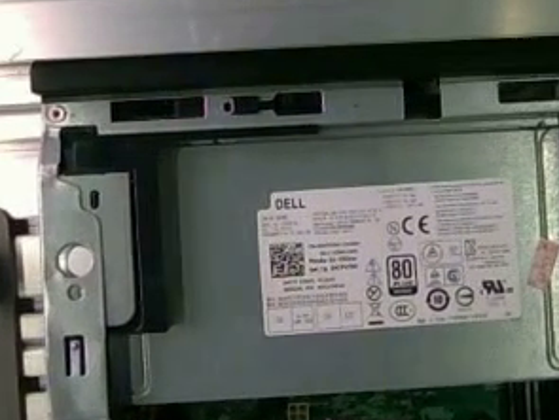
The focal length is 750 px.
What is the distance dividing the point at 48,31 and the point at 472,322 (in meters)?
0.261

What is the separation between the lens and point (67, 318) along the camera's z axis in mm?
209

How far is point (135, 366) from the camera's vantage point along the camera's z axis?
0.223 m

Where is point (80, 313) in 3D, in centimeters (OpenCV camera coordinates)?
(-5.5, 2.9, 20.9)

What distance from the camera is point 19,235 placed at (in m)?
0.376

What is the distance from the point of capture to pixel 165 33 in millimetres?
378

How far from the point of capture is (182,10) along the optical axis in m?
0.378

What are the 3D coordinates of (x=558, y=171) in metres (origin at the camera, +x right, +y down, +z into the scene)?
(0.084, -0.012, 0.228)

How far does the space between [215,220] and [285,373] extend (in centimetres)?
5.0

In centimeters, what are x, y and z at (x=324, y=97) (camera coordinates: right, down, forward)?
(1.3, -3.2, 21.4)

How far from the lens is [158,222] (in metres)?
0.212

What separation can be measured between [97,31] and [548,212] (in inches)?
9.70

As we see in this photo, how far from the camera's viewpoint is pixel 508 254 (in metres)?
0.228

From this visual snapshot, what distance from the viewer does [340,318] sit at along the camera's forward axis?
0.741 feet

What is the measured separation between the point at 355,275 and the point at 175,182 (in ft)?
0.197

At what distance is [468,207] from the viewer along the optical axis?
0.227 m

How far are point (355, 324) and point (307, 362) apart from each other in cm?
1.8

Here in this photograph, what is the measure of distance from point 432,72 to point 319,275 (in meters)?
0.068
